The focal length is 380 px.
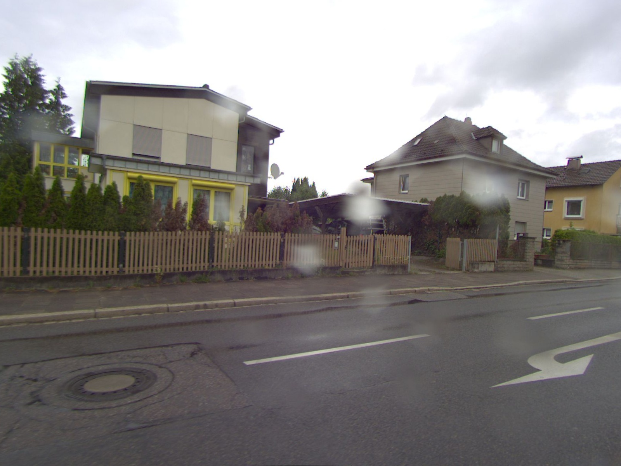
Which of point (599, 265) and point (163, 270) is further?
point (599, 265)

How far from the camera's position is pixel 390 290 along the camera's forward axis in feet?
33.1

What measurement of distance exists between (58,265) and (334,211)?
1740 cm

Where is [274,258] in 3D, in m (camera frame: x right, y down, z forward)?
(-1.02, 0.68, 10.88)

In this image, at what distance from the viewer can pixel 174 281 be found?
30.0ft

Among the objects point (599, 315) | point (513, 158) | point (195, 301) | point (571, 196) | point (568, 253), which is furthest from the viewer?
point (571, 196)

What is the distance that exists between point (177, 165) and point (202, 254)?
7.16m

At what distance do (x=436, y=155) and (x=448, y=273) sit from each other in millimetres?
13443

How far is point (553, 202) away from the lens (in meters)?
38.9

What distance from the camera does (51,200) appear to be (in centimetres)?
860

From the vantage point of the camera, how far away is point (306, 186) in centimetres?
2803

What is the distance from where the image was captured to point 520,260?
57.0 ft

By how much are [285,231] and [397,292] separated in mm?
3609

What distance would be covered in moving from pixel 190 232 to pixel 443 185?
1920cm

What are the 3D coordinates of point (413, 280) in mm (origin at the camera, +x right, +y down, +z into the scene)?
(3066, 1346, 11446)

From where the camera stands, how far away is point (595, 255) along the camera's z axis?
73.5 feet

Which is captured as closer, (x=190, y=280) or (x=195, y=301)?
(x=195, y=301)

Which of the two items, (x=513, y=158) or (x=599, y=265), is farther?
(x=513, y=158)

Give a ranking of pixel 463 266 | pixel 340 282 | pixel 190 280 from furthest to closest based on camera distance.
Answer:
pixel 463 266
pixel 340 282
pixel 190 280

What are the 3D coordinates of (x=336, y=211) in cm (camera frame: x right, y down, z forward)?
(163, -128, 2391)

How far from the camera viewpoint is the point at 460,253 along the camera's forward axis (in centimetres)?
1540

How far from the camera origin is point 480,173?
25123 mm

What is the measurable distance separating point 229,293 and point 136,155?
12.4 m
